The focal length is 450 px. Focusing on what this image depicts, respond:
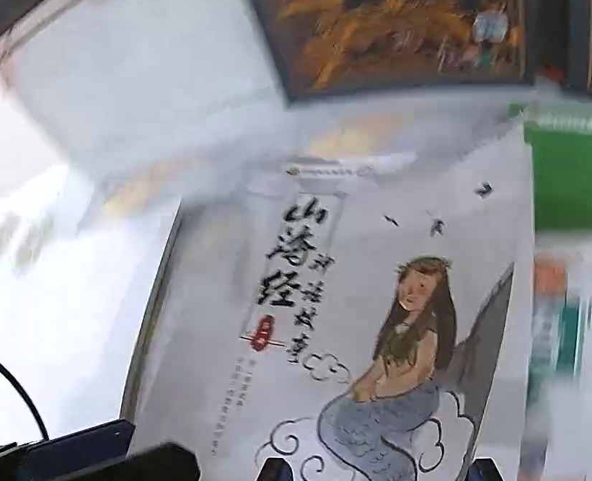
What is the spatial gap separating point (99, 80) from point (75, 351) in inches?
10.17

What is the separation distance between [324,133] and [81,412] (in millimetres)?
265

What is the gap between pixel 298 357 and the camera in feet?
0.72

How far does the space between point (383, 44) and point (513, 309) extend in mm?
214

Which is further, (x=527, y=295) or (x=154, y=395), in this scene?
(x=154, y=395)

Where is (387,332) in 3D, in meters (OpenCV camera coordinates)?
(0.044, 0.044, 0.207)

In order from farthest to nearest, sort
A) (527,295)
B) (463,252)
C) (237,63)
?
(237,63)
(463,252)
(527,295)

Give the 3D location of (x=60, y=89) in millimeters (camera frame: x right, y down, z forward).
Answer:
(-241, -167, 393)

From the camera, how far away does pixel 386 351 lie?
0.20 m

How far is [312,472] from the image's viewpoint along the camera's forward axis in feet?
0.59

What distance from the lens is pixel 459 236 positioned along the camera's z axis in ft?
0.73

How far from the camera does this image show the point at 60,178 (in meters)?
0.50

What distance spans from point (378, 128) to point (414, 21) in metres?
0.09

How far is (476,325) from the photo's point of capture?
0.617 feet

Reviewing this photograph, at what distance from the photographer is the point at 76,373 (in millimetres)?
267

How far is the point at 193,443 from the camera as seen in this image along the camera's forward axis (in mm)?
211

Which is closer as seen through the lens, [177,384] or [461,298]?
[461,298]

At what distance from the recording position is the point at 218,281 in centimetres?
27.9

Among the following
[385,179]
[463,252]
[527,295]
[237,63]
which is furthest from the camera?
[237,63]

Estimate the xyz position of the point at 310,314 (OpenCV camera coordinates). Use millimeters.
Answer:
(8, 39, 234)

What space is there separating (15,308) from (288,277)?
31.1 cm

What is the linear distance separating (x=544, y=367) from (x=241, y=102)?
34.1cm

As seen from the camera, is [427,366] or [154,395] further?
[154,395]
